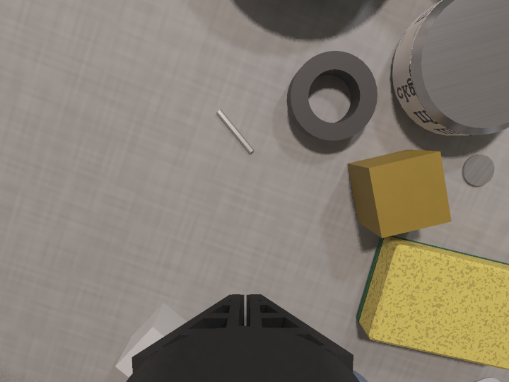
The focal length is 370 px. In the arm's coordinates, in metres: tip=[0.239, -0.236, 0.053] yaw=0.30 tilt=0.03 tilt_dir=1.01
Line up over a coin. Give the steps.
Coin: at (478, 170)
Going straight down, the gripper lands at: (242, 232)
Gap right in the image ≈ 0.162 m
Gap up in the image ≈ 0.042 m
Image right, in the arm's axes = (cos(yaw), sin(yaw)) = (cos(0.30), sin(0.30)) = (0.955, 0.296)
Image up, in the arm's axes = (-sin(yaw), cos(yaw)) = (-0.296, 0.955)
Move = gap right · image right + gap up · image up = 0.162 · (0.955, 0.296) + 0.042 · (-0.296, 0.955) = (0.142, 0.088) m
Target = tip + move = (0.239, -0.236) + (0.142, 0.088) = (0.381, -0.148) m
Length of the move = √(0.142² + 0.088²) = 0.167 m
Already lined up (within 0.02 m)? 0.167 ≥ 0.02, so no
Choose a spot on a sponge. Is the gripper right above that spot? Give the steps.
Sponge: at (437, 302)
Going straight down, the gripper lands at: (242, 232)
Gap right in the image ≈ 0.125 m
Gap up in the image ≈ -0.041 m
Image right, in the arm's axes = (cos(yaw), sin(yaw)) = (cos(0.30), sin(0.30)) = (0.955, 0.296)
Image up, in the arm's axes = (-sin(yaw), cos(yaw)) = (-0.296, 0.955)
Move = gap right · image right + gap up · image up = 0.125 · (0.955, 0.296) + (-0.041) · (-0.296, 0.955) = (0.132, -0.002) m
Target = tip + move = (0.239, -0.236) + (0.132, -0.002) = (0.371, -0.238) m
Length of the move = √(0.132² + (-0.002)²) = 0.132 m
Lined up (within 0.02 m)? 0.132 ≥ 0.02, so no
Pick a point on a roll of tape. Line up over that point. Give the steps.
Roll of tape: at (355, 85)
Going straight down, the gripper lands at: (242, 232)
Gap right in the image ≈ 0.072 m
Gap up in the image ≈ 0.096 m
Image right, in the arm's axes = (cos(yaw), sin(yaw)) = (cos(0.30), sin(0.30)) = (0.955, 0.296)
Image up, in the arm's axes = (-sin(yaw), cos(yaw)) = (-0.296, 0.955)
Move = gap right · image right + gap up · image up = 0.072 · (0.955, 0.296) + 0.096 · (-0.296, 0.955) = (0.040, 0.113) m
Target = tip + move = (0.239, -0.236) + (0.040, 0.113) = (0.279, -0.123) m
Length of the move = √(0.040² + 0.113²) = 0.120 m
Already lined up (within 0.02 m)? 0.120 ≥ 0.02, so no
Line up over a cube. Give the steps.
Cube: at (400, 192)
Going straight down, the gripper lands at: (242, 232)
Gap right in the image ≈ 0.091 m
Gap up in the image ≈ 0.033 m
Image right, in the arm's axes = (cos(yaw), sin(yaw)) = (cos(0.30), sin(0.30)) = (0.955, 0.296)
Image up, in the arm's axes = (-sin(yaw), cos(yaw)) = (-0.296, 0.955)
Move = gap right · image right + gap up · image up = 0.091 · (0.955, 0.296) + 0.033 · (-0.296, 0.955) = (0.077, 0.058) m
Target = tip + move = (0.239, -0.236) + (0.077, 0.058) = (0.316, -0.178) m
Length of the move = √(0.077² + 0.058²) = 0.096 m
Already lined up (within 0.02 m)? 0.096 ≥ 0.02, so no
